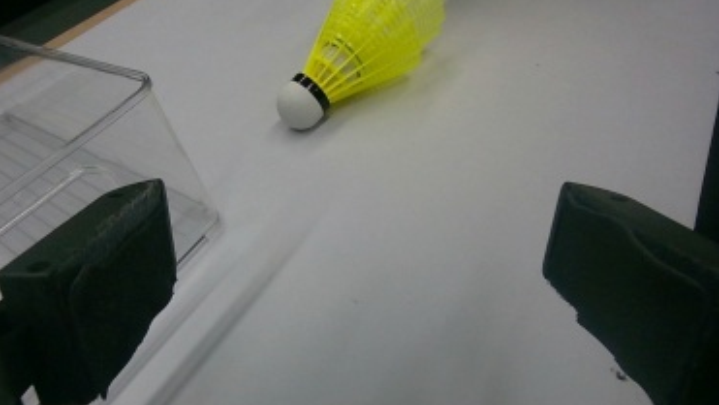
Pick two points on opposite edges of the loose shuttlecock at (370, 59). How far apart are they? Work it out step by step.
Actual size ~ 5.3 cm
Edge pixels: (321, 30), (399, 77)
Size in the image = sqrt((399 - 321)**2 + (77 - 30)**2) = 91 px
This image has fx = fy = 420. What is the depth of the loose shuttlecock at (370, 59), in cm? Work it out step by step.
Distance from the camera = focal length * actual size / size in the image = 420 * 5.3 / 91 = 24.5 cm
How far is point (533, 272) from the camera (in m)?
0.157
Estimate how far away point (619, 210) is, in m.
0.074
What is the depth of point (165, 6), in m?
0.423
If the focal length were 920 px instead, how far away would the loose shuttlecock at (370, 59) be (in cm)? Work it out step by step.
Distance from the camera = focal length * actual size / size in the image = 920 * 5.3 / 91 = 53.6 cm
